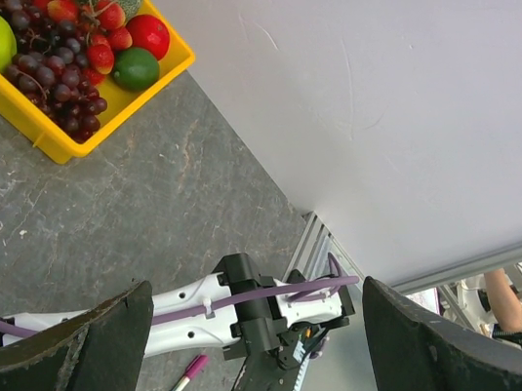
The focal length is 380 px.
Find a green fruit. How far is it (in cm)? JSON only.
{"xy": [136, 67], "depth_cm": 59.9}
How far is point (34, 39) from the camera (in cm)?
50.5
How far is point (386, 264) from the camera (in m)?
0.98
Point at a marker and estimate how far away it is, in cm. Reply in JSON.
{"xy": [199, 363], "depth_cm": 53.5}
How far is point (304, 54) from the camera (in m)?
0.74
